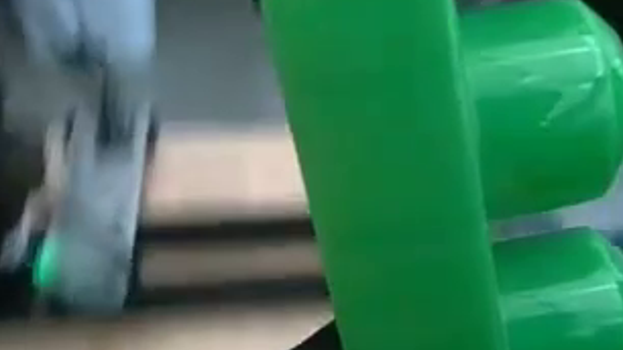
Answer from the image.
<question>The surface at 314,123 nearer to the lens than the surface at 170,226? Return JSON.</question>
<answer>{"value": true}</answer>
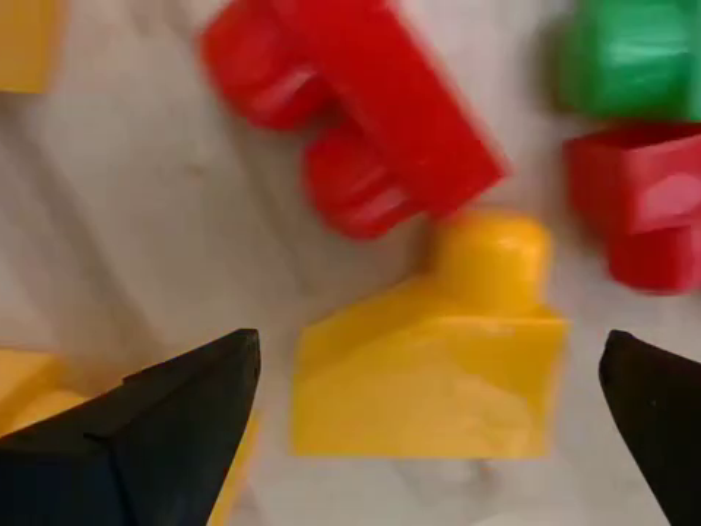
<question>The surface at 638,197 nearer to the lens than the surface at 27,500? Return JSON.</question>
<answer>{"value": false}</answer>
